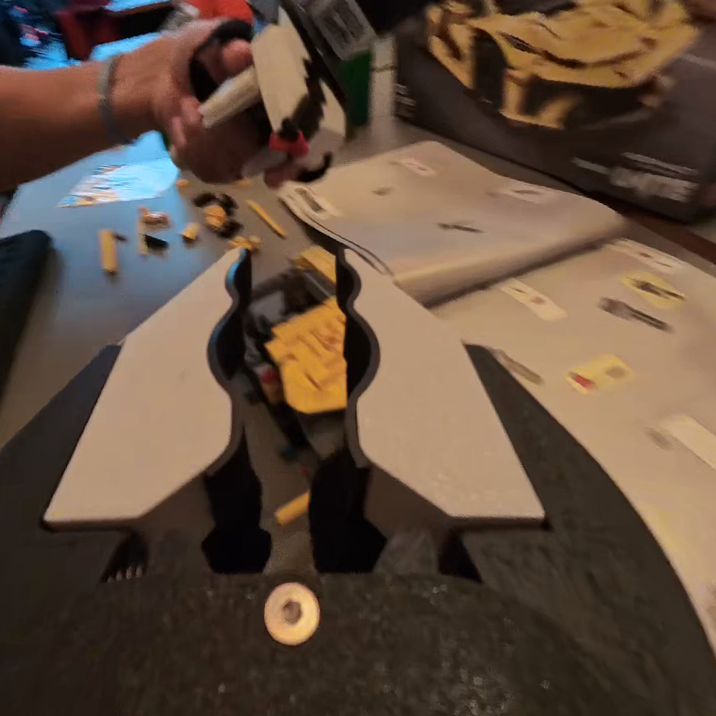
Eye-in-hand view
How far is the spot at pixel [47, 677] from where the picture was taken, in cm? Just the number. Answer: 4.6
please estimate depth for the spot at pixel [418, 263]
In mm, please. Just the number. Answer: 322
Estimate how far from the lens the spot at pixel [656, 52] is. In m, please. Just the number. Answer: 0.328
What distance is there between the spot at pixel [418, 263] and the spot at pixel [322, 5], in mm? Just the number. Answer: 178
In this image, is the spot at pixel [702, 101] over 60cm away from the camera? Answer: No.
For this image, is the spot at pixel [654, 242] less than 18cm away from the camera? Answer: No.
